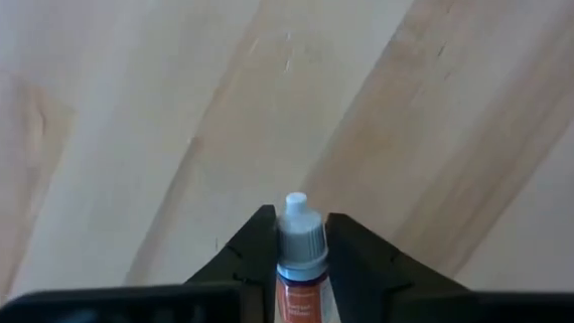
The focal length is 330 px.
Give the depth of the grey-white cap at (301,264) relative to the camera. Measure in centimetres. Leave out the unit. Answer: 9.3
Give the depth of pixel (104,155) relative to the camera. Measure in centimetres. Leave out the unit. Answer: 12.6
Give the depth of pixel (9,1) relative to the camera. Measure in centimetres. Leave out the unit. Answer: 11.2
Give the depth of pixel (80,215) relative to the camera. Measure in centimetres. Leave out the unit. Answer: 13.2
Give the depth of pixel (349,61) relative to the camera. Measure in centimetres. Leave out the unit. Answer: 11.7
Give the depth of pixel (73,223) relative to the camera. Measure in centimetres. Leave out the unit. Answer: 13.3
